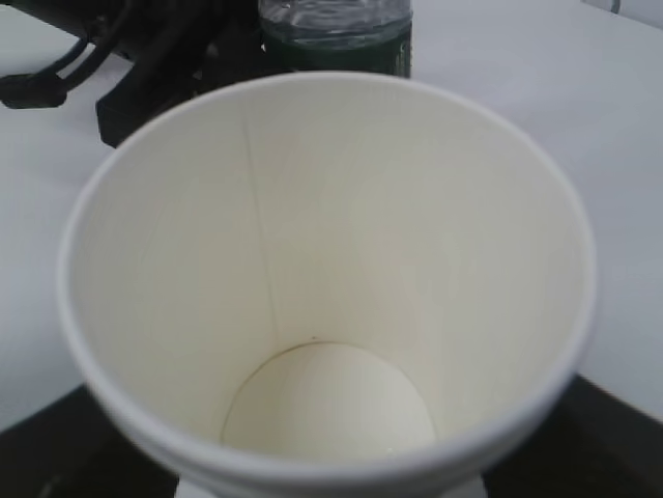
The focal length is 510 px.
Operator: Is the spot at (61, 141) nearer to the point the photo was taken from than the spot at (20, 282)? Answer yes or no.
Robot: No
Operator: I need to know: is the spot at (7, 143) nearer the camera than the spot at (13, 190) is? Answer yes or no.
Robot: No
Operator: How far is the spot at (36, 330) from where the picture was taken?
Robot: Approx. 213 mm
Operator: I'm wondering how far the spot at (61, 141) is from the spot at (20, 282).
Robot: Approx. 144 mm
